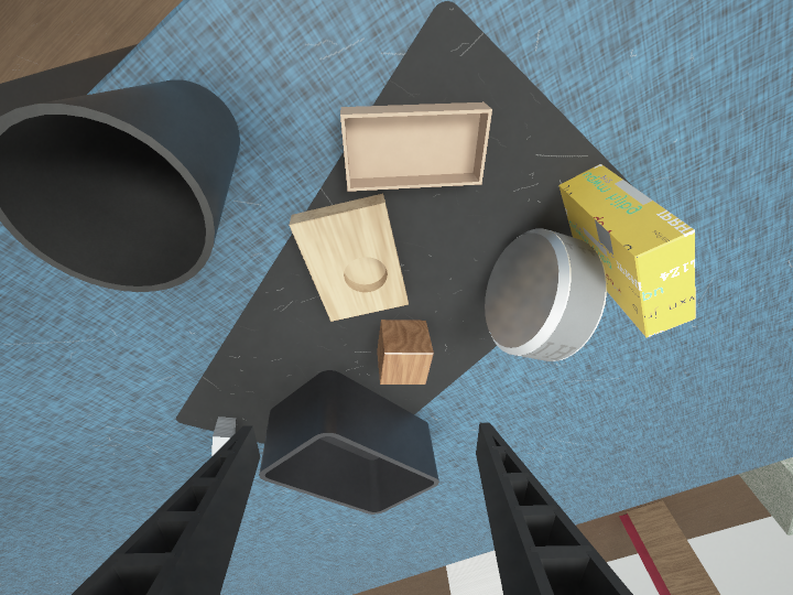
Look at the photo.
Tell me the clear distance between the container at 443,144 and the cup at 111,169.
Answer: 5.5 centimeters
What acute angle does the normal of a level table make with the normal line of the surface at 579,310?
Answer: 28 deg
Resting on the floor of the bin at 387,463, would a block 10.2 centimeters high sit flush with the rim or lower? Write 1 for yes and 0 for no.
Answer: 0
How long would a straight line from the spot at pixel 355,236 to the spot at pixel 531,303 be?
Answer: 11.9 centimeters
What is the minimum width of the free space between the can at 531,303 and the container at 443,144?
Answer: 4.9 centimeters
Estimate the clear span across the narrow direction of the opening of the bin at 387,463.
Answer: 8.5 centimeters
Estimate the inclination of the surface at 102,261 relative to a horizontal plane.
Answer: 84 deg
